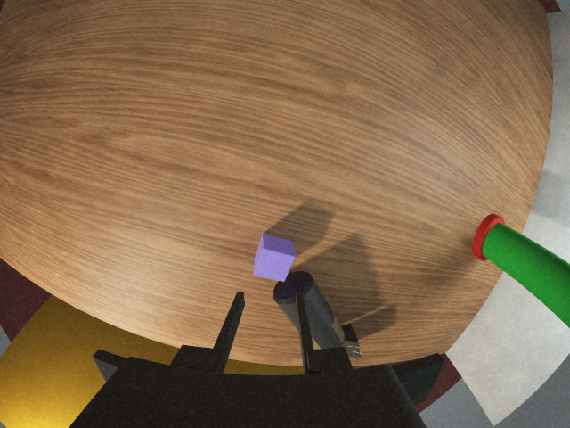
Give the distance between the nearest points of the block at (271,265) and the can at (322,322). 1.3 centimeters.
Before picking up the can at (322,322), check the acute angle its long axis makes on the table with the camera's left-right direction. 63 deg.
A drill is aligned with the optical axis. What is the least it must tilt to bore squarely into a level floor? 21 deg.
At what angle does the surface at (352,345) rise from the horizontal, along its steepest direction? 36 deg.
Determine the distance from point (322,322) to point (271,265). 10.1 centimeters.
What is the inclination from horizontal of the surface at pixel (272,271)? 0 deg.
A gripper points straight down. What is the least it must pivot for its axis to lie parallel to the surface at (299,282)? 0 deg.
